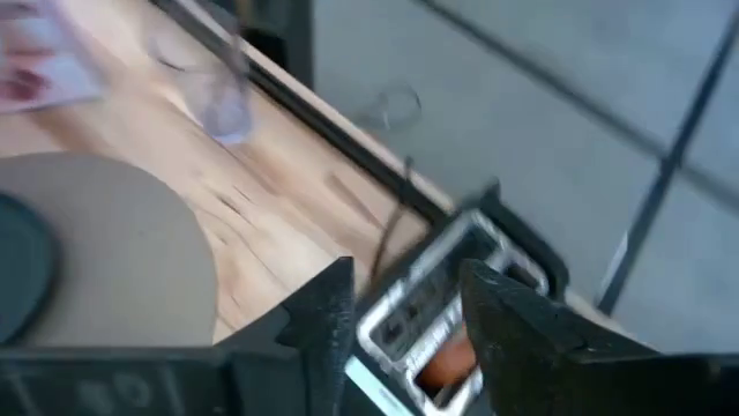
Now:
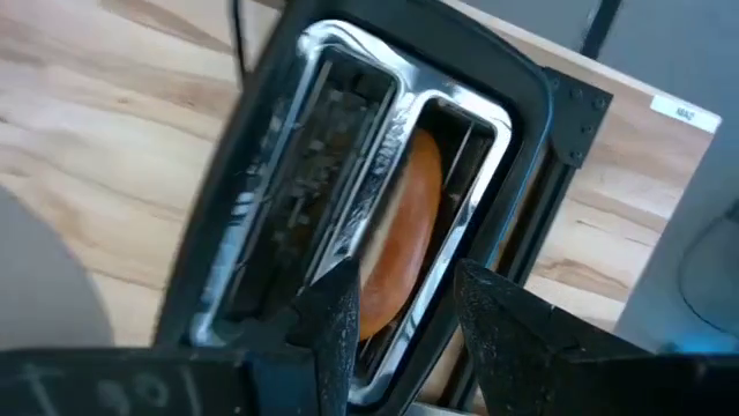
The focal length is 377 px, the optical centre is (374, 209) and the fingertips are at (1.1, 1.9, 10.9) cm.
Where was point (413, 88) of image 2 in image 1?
[505, 256]
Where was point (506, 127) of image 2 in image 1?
[545, 281]
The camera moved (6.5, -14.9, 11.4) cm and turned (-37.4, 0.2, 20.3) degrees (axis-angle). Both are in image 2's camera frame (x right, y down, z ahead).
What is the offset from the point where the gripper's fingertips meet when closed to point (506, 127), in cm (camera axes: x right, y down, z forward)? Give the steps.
In image 1: (545, 281)
Lens distortion: small
Corrected for the turn = (545, 281) rotated by (37.4, -0.2, -20.3) degrees = (538, -54)
Parallax in y = -54 - 127 = -181 px
Pixels from centre = -54 - 209 = -263 px
Depth = (focal length * move down - pixels from centre * move ahead) / parallax = (377 * (-14.9) - (-263) * 11.4) / (-181) = (-5617.3 - (-2998.2)) / (-181) = -2619.1 / (-181) = 14.5 cm
Right of the camera = (x - centre x) * depth / focal length = (506 - 374) * 14.5 / 377 = 5.1 cm
Down from the camera = (y - centre y) * depth / focal length = (127 - 209) * 14.5 / 377 = -3.2 cm
From the fingertips = (right, down, depth) - fingertips = (5.1, -3.2, 14.5) - (1.1, 1.9, 10.9) = (4.0, -5.1, 3.6) cm
Between the fingers? no
